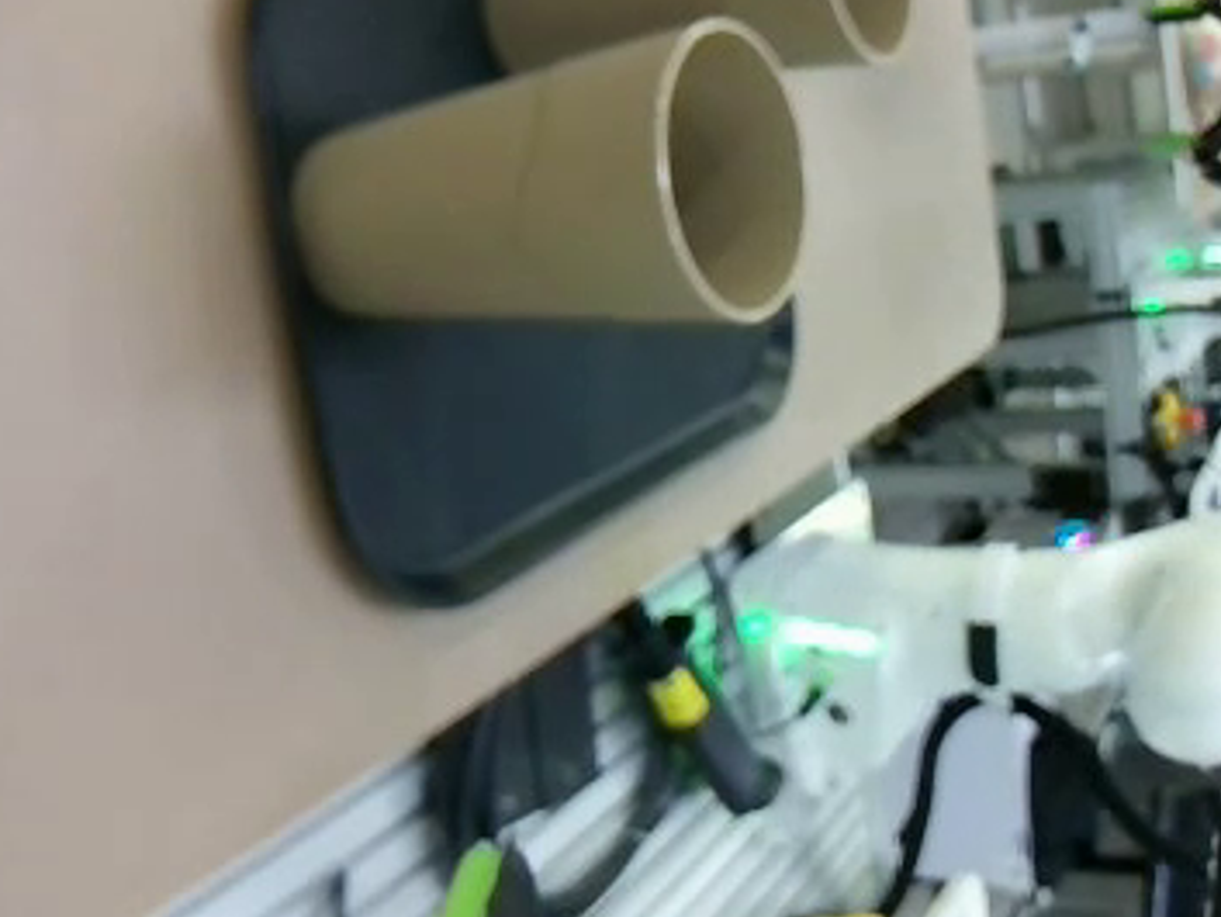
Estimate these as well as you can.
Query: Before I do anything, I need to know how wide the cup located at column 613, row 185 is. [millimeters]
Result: 73
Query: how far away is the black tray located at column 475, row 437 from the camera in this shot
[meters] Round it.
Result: 0.48
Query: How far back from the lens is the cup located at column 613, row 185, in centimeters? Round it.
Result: 32
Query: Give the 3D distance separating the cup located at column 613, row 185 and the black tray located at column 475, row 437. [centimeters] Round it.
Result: 19
